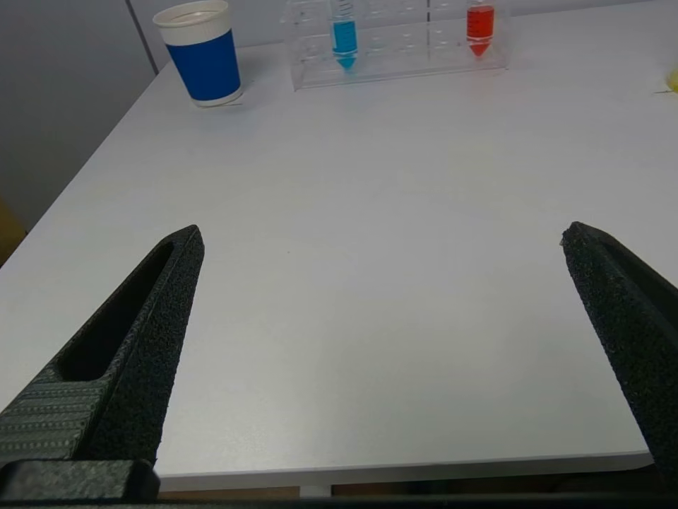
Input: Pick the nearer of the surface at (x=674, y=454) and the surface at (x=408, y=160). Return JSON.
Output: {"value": "surface at (x=674, y=454)"}
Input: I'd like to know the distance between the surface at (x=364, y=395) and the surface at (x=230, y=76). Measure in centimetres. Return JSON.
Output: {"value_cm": 39.5}
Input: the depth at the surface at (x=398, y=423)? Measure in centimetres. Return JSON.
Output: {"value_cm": 21.7}
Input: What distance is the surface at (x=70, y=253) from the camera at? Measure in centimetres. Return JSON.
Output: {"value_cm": 34.8}
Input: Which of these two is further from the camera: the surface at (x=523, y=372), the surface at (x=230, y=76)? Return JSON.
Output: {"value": "surface at (x=230, y=76)"}
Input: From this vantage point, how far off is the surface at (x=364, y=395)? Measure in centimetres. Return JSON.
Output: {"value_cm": 23.0}
